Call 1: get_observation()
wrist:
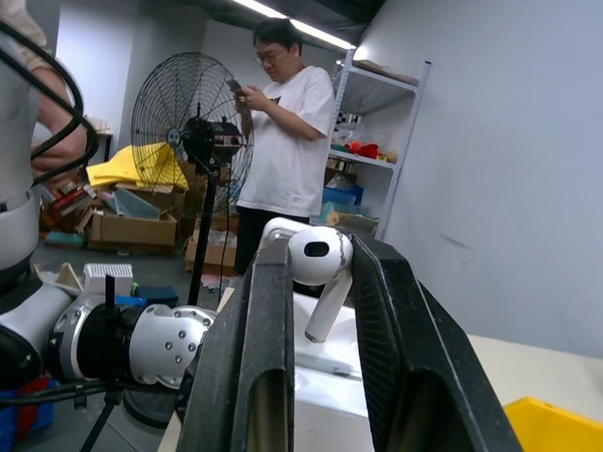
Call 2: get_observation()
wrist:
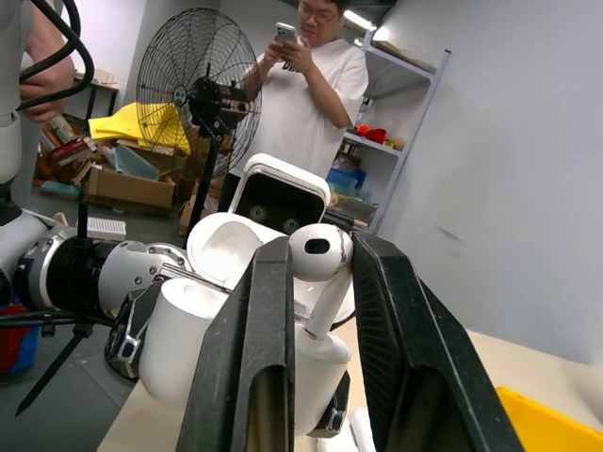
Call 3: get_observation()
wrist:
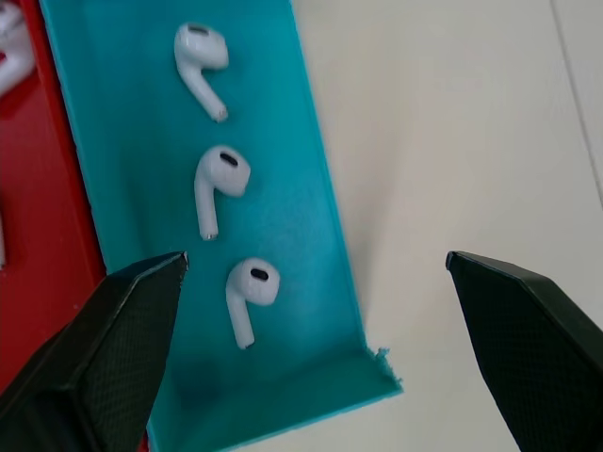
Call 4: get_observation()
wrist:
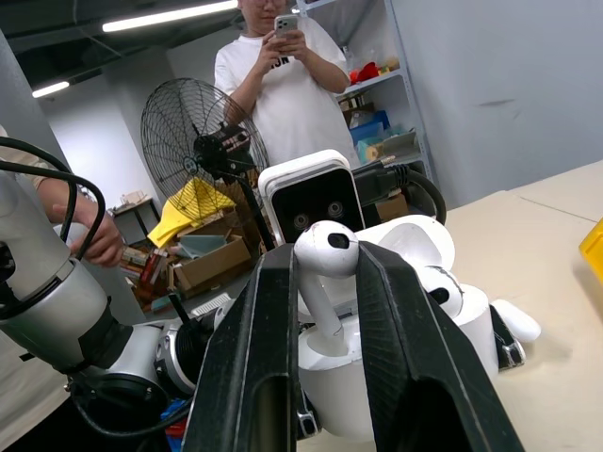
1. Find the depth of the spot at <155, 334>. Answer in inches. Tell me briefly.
Roughly 12.0 inches from the viewpoint.
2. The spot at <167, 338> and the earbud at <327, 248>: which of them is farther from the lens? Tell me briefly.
The spot at <167, 338> is the more distant one.
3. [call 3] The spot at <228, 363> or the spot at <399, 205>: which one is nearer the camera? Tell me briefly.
The closer one is the spot at <228, 363>.
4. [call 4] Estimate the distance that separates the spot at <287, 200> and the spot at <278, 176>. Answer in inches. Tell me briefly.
I'd say 0.5 inches.
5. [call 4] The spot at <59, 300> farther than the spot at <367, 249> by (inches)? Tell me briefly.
Roughly 6.1 inches.
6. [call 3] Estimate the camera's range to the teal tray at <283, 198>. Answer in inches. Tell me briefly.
I'd say 6.2 inches.
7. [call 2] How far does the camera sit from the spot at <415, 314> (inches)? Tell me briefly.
Approximately 2.6 inches.
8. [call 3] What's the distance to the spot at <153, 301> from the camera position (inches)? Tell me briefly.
It's 3.1 inches away.
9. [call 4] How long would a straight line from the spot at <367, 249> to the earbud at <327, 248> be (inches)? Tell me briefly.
roughly 0.4 inches
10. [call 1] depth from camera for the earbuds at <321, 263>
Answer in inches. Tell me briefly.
3.8 inches from the camera.
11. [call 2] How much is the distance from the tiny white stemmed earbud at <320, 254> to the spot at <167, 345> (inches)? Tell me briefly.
About 2.2 inches, straight-line.
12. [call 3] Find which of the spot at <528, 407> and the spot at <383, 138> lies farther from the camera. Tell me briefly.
The spot at <383, 138> lies farther out.
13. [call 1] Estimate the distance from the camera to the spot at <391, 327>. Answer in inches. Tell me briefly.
Roughly 2.5 inches.
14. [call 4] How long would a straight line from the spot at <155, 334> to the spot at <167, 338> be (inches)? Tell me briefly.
Around 0.6 inches, point to point.
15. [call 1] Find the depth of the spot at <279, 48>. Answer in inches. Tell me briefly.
Its depth is about 53.8 inches.
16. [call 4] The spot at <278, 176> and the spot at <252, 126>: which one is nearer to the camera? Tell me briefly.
Going with the spot at <278, 176>.
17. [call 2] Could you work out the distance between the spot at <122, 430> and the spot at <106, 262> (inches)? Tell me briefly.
Roughly 4.7 inches.
